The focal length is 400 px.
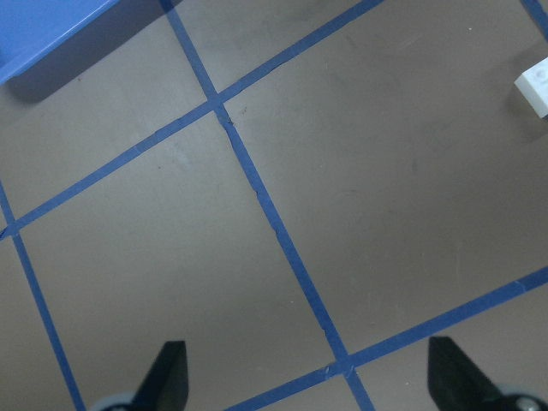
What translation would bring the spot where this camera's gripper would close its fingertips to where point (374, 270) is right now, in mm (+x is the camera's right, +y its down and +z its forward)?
(63, -10, 142)

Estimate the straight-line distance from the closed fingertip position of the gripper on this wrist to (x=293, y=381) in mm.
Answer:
173

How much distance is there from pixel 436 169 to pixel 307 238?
11.0cm

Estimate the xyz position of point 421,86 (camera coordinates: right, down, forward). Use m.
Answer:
(0.111, -0.091, 0.300)

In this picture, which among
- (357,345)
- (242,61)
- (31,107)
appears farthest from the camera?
(31,107)

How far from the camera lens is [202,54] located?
347 millimetres

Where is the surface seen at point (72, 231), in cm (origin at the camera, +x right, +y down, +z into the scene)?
(-19.1, 2.3, 37.4)

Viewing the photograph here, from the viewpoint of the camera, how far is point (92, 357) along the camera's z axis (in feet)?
1.19

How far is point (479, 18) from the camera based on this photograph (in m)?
0.29

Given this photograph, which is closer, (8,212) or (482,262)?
(482,262)

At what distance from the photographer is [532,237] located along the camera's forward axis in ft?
0.91

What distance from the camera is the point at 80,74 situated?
14.89 inches

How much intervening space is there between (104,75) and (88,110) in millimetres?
36

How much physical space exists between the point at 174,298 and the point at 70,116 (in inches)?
7.91

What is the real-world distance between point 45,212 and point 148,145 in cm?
12.6

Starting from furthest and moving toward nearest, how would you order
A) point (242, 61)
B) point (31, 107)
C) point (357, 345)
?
1. point (31, 107)
2. point (242, 61)
3. point (357, 345)

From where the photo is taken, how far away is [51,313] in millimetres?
376

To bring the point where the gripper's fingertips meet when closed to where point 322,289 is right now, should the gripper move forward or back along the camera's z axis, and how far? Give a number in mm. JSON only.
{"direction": "forward", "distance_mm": 151}

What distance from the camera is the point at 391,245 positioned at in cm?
30.0

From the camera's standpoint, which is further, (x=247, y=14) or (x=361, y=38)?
(x=247, y=14)

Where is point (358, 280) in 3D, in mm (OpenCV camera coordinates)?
(64, 56, 305)

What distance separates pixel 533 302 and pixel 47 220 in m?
0.42

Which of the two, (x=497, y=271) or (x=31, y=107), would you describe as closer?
(x=497, y=271)

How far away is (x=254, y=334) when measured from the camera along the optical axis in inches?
12.74

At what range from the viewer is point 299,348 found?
1.029ft

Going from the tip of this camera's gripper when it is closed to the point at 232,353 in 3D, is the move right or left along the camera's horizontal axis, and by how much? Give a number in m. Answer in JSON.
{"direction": "left", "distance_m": 0.047}

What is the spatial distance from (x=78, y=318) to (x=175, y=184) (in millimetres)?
157
